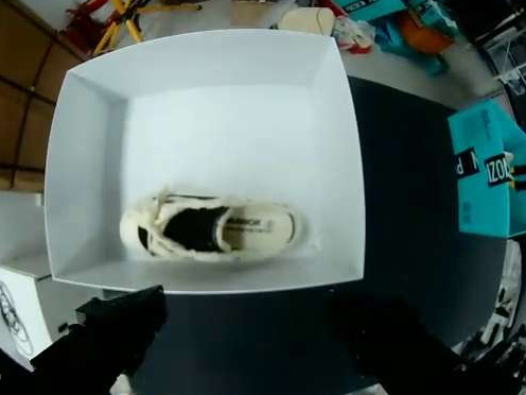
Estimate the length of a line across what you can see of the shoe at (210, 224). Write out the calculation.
Real size ≈ 7.3 cm
Edges: (207, 262), (213, 197)
Size in pixels = sqrt((213 - 207)^2 + (262 - 197)^2) = 65 px
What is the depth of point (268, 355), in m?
0.35
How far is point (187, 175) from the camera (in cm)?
33.9
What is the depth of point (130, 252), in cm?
33.7
